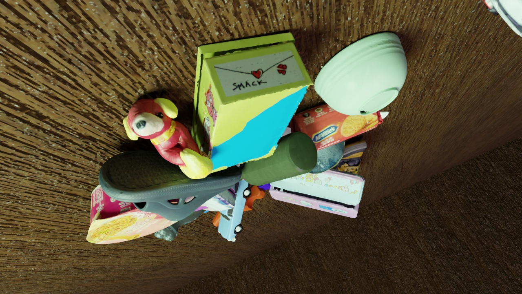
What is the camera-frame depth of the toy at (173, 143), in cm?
48.7
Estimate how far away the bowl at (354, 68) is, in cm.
58.9
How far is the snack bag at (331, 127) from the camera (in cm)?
68.7
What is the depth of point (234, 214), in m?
0.806
